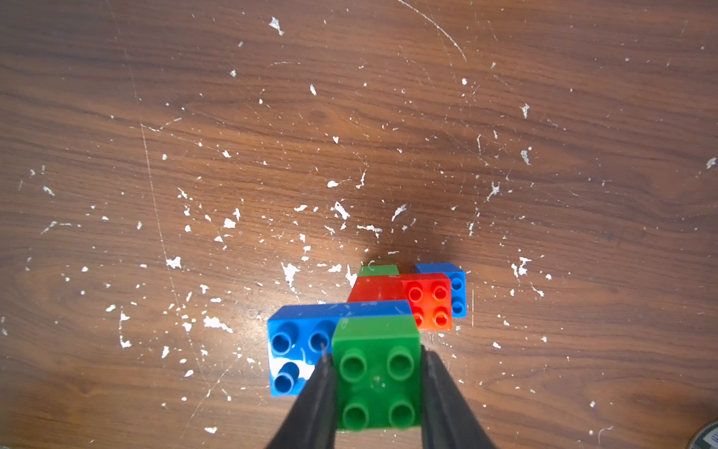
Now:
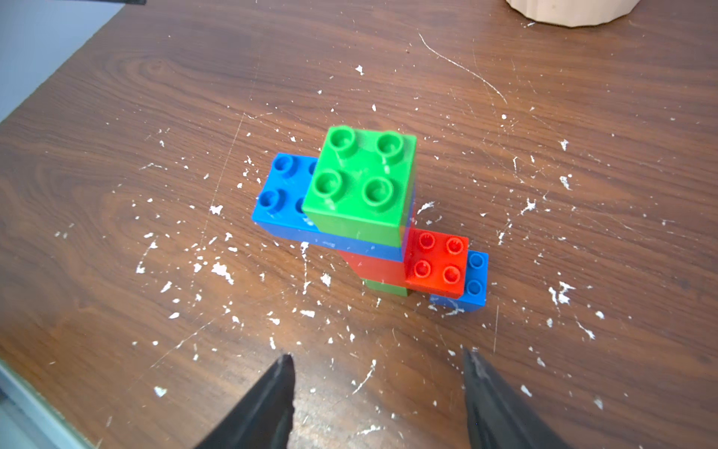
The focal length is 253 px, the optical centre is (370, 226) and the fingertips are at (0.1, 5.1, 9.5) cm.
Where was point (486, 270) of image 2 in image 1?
[465, 285]
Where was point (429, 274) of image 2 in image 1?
[423, 322]
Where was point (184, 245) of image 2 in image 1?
[160, 308]
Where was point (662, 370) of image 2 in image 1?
[586, 305]
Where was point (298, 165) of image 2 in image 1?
[299, 340]
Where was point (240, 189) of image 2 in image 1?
[191, 233]
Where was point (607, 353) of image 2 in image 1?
[551, 304]
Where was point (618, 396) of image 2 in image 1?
[557, 330]
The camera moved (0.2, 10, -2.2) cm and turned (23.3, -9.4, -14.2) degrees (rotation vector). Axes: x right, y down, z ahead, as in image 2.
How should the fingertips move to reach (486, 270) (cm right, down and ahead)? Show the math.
In image 1: (465, 285)
Lens distortion: small
Corrected for the turn = (465, 285) rotated by (-23.3, 9.4, 14.2) degrees = (508, 463)
Disparity in y = 463 - 270 = 193 px
Pixels from centre = 463 - 226 = 237 px
Depth = (focal length * move down - pixels from centre * move ahead) / disparity = (253 * 10 - 237 * (-2.2)) / 193 = (2530 - (-521.4)) / 193 = 3051.4 / 193 = 15.8 cm
Right of the camera ~ 7.2 cm
Down from the camera ~ 2.6 cm
Offset = (right, down, depth) - fingertips = (7.2, 2.6, 15.8) - (0.1, 5.1, 9.5) = (7.1, -2.5, 6.3) cm
Between the fingers? no
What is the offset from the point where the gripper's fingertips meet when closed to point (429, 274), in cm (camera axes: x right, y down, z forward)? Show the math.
In image 1: (423, 322)
Lens distortion: small
Corrected for the turn = (423, 322) rotated by (-23.3, 9.4, 14.2) degrees = (442, 503)
Disparity in y = 503 - 274 = 229 px
Pixels from centre = 503 - 226 = 277 px
Depth = (focal length * move down - pixels from centre * move ahead) / disparity = (253 * 10 - 277 * (-2.2)) / 229 = (2530 - (-609.4)) / 229 = 3139.4 / 229 = 13.7 cm
Right of the camera ~ 3.2 cm
Down from the camera ~ 2.4 cm
Offset = (right, down, depth) - fingertips = (3.2, 2.4, 13.7) - (0.1, 5.1, 9.5) = (3.1, -2.7, 4.2) cm
Between the fingers? no
